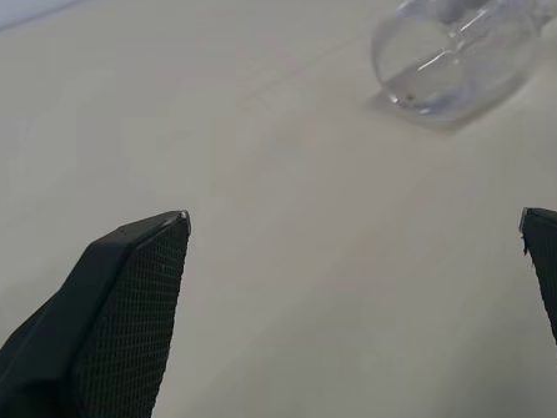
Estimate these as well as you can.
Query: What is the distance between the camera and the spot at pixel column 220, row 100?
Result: roughly 33.6 centimetres
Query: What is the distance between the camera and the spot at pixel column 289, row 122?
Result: roughly 29.7 centimetres
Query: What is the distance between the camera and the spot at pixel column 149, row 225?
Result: roughly 9.0 centimetres
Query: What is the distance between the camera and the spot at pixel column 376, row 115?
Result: roughly 28.5 centimetres
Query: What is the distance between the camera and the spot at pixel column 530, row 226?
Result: roughly 9.6 centimetres
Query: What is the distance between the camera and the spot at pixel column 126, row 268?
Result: roughly 7.4 centimetres
